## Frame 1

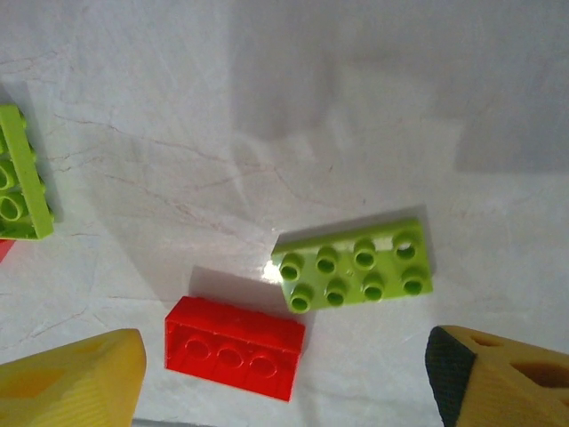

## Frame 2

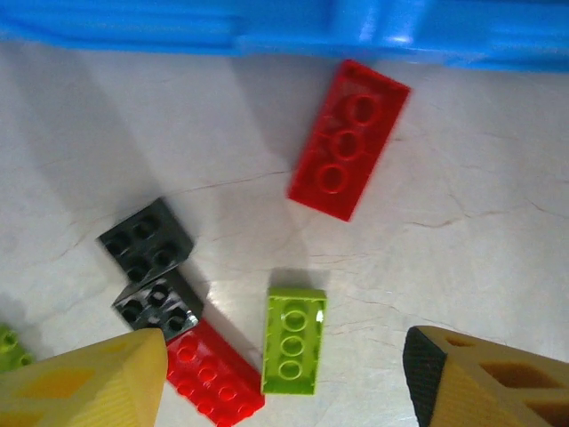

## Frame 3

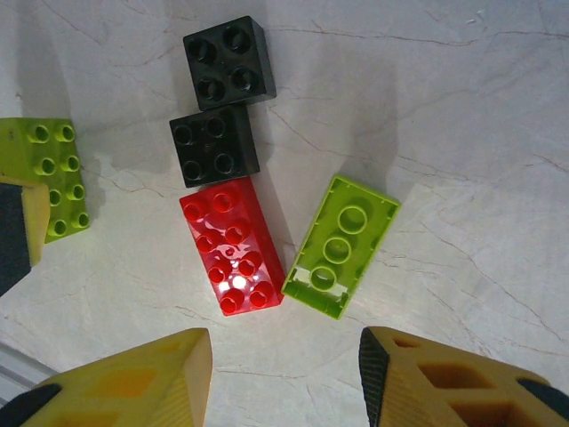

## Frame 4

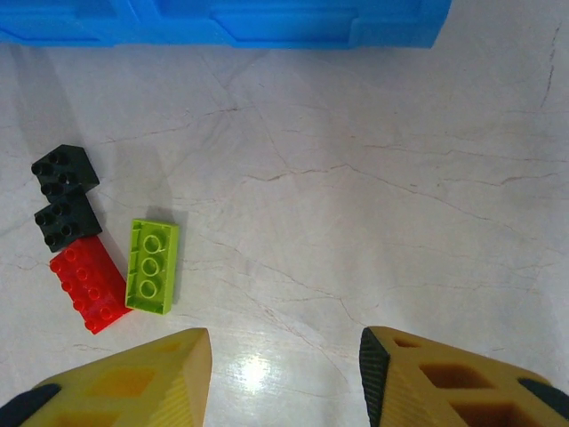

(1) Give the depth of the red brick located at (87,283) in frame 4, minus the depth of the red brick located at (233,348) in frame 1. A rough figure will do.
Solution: 80 mm
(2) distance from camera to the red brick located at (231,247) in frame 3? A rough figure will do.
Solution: around 165 mm
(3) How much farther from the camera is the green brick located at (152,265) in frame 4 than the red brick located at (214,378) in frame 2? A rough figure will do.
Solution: 61 mm
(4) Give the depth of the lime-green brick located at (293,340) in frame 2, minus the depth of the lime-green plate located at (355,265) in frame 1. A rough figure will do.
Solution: 52 mm
